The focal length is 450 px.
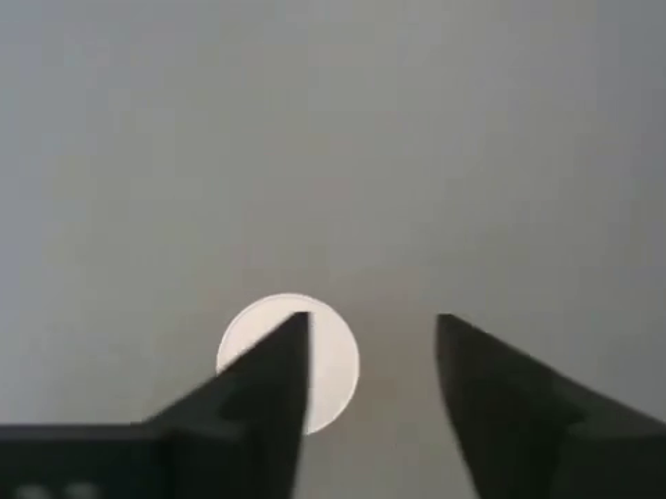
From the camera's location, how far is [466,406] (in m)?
0.086

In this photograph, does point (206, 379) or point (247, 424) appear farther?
point (206, 379)

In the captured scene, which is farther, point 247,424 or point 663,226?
point 663,226

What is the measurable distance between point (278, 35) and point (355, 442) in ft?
0.644

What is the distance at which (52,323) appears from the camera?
19.9cm

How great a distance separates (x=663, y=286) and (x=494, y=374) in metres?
0.195

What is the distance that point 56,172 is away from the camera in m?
0.206

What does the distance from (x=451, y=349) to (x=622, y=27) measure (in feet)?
0.750

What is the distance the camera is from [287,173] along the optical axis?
8.32 inches

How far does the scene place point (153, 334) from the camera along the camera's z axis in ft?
0.663

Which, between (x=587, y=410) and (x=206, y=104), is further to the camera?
(x=206, y=104)

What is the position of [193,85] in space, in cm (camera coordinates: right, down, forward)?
(-6.6, -7.8, 21.3)

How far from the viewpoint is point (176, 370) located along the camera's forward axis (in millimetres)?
201

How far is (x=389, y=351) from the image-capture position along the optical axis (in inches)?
8.12

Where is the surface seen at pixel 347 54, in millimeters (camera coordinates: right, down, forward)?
(7, -95, 219)

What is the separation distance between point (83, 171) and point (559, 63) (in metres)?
0.237

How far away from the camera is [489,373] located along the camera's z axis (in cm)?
7.6
